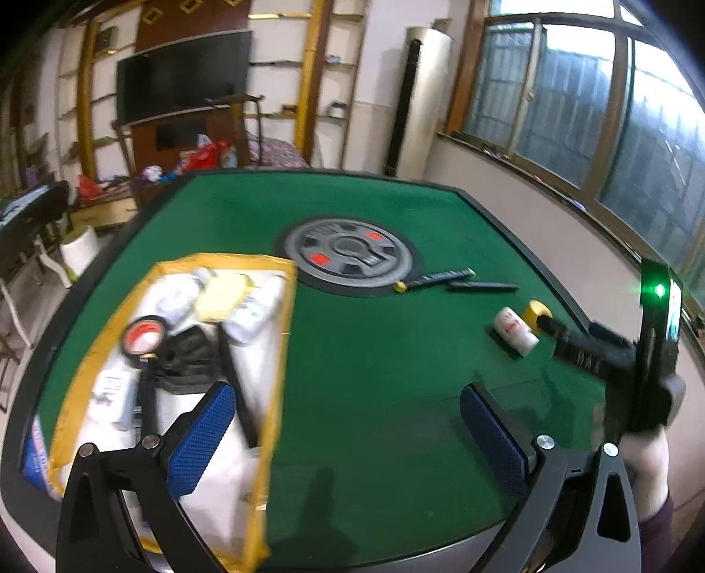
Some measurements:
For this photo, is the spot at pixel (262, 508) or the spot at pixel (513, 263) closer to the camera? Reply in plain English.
Between the spot at pixel (262, 508) and the spot at pixel (513, 263), the one closer to the camera is the spot at pixel (262, 508).
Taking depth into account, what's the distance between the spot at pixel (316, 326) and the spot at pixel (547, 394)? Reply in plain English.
The Euclidean distance from the spot at pixel (316, 326) to the spot at pixel (547, 394) measures 29.5cm.
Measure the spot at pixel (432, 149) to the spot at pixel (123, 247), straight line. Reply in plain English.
From the spot at pixel (432, 149) to the spot at pixel (123, 247) it is 229.7cm.
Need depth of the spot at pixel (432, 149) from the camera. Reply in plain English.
Relative to the camera, the spot at pixel (432, 149) sits at a depth of 195.2cm.
